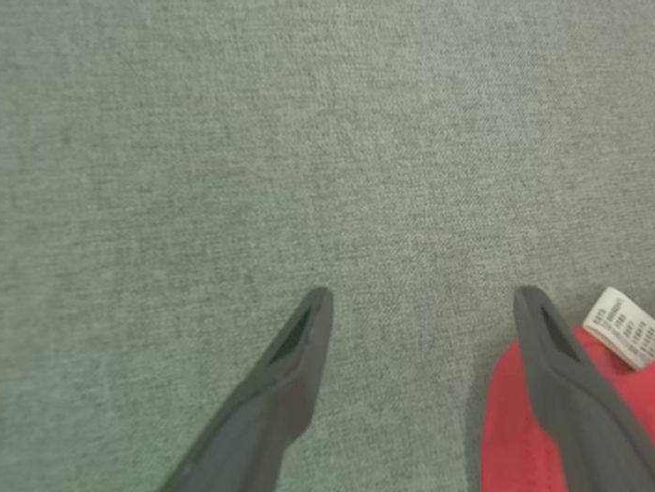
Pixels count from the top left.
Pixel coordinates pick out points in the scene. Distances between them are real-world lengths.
- How much is the distance from point <377, 406> to point <259, 454>?
- That's roughly 5.1cm.
- Length of the straight line joining the little label at <629, 328> and point <404, 343>?
- Around 7.0cm, point to point.
- what's the real distance point <405, 408> to point <340, 378>
- Looks like 1.9cm.
- Tell me how far into the scene the little label at <629, 328> sits, measured from the camera.
- Looks like 12.0cm.
- Distance between point <469, 175> and point <634, 87> please
- Around 7.9cm, point to point.
- Looking at this photo, is point <469, 175> farther from the camera than point <259, 454>?
- yes
